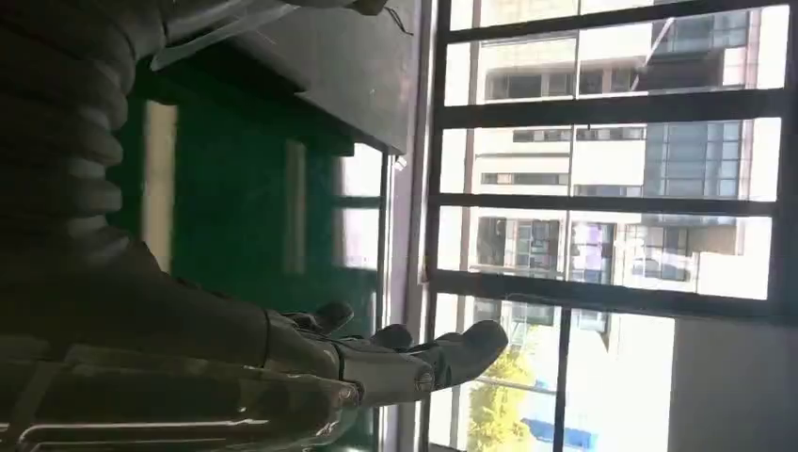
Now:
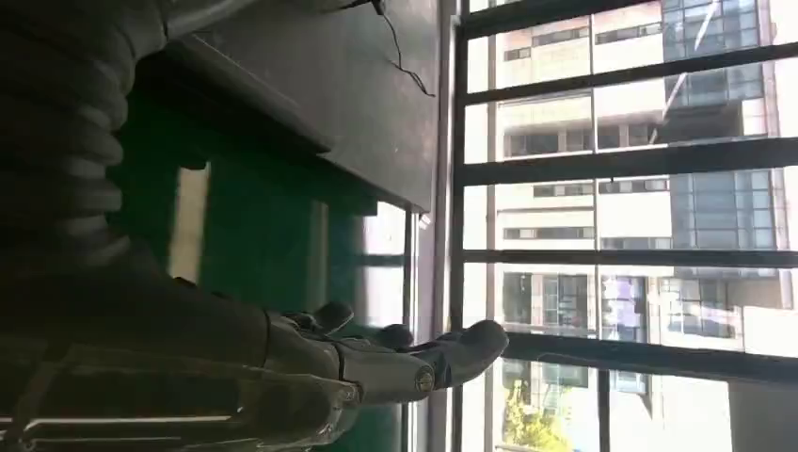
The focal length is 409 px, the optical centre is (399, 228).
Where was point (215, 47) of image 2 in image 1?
out of view
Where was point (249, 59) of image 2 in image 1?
out of view
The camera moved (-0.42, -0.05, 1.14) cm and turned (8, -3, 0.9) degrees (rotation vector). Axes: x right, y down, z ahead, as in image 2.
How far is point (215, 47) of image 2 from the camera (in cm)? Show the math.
Same point in image 1: out of view, so can't triangulate
Depth ≈ 28.1 cm
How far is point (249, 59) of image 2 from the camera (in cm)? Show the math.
Same point in image 1: out of view, so can't triangulate
Depth ≈ 31.3 cm
